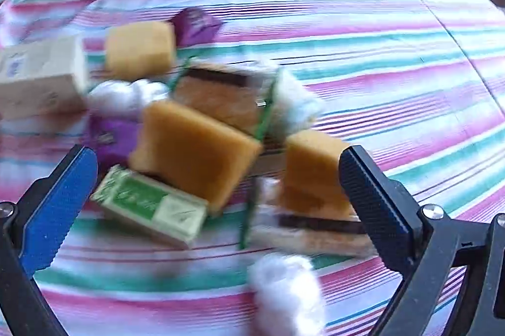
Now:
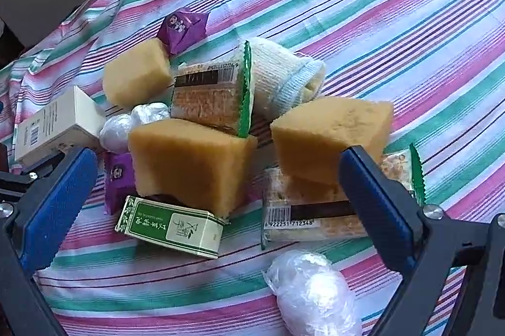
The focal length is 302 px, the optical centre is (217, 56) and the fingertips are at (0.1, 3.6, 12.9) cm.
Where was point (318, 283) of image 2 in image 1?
[303, 283]
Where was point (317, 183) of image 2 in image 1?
[310, 197]
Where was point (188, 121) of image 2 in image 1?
[200, 111]
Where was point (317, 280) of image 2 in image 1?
[302, 280]
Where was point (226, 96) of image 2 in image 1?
[251, 101]
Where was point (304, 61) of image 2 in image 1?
[312, 96]
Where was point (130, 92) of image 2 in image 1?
[136, 64]
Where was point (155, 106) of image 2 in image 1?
[158, 86]
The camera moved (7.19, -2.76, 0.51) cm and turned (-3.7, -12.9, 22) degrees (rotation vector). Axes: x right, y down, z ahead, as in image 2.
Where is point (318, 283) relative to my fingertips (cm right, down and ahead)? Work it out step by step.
Same point in image 1: (303, 283)
Lens distortion: too large to triangulate
Estimated depth ~ 11.6 cm
Right of the camera ~ 5.2 cm
Down from the camera ~ 11.7 cm
From the fingertips = (right, down, depth) - fingertips = (5.2, 11.7, 11.6) - (0.1, 3.6, 12.9) = (5.1, 8.1, -1.3) cm
Is that point where the fingertips would close? no
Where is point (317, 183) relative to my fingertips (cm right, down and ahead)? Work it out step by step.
Same point in image 1: (310, 197)
Lens distortion: too large to triangulate
Estimated depth ~ 16.7 cm
Right of the camera ~ 6.2 cm
Down from the camera ~ 7.8 cm
From the fingertips = (right, down, depth) - fingertips = (6.2, 7.8, 16.7) - (0.1, 3.6, 12.9) = (6.1, 4.2, 3.8) cm
Is that point where the fingertips would close? no
